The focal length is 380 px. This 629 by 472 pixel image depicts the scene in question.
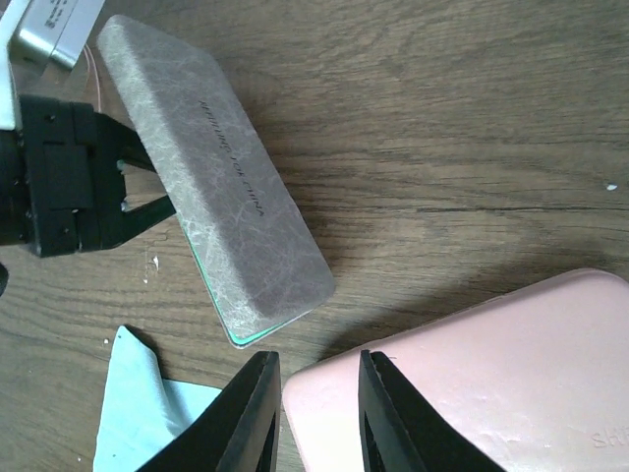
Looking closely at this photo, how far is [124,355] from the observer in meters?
0.29

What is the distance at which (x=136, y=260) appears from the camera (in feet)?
0.95

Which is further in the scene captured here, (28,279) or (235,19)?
(28,279)

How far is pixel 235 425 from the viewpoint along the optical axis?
0.06 meters

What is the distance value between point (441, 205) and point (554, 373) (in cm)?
8.8

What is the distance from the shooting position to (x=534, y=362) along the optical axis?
0.487 ft

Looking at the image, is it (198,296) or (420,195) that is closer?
(420,195)

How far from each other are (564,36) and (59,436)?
455 mm

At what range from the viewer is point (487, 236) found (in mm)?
184

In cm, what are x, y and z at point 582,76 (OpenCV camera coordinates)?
(11.9, -7.1, 16.8)

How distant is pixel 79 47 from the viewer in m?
0.18

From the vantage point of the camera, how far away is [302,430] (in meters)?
0.19

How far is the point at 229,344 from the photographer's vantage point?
251 mm

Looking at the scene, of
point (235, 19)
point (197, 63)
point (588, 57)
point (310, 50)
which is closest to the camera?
point (588, 57)

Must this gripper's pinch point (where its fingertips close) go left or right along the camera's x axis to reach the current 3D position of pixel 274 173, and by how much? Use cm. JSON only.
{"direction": "left", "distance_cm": 2.1}

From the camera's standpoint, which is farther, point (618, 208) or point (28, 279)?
point (28, 279)

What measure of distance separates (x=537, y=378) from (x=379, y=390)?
0.11 metres

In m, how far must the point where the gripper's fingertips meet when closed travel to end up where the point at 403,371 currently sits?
0.09

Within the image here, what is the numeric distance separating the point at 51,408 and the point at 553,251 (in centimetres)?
40.4

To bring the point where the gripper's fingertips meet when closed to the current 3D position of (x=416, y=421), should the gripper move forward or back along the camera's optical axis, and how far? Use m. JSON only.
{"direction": "back", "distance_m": 0.034}

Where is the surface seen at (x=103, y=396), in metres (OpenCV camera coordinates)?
(-0.168, 0.129, 0.305)

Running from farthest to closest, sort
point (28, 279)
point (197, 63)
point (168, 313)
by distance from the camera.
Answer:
point (28, 279)
point (168, 313)
point (197, 63)

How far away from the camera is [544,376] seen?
14.7cm

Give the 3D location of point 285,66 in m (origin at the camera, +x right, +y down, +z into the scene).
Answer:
(-0.016, -0.103, 0.232)

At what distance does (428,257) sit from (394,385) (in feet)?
0.43

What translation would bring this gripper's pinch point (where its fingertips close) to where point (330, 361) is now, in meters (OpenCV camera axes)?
(0.007, 0.028, 0.095)

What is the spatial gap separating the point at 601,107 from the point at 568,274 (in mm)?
75
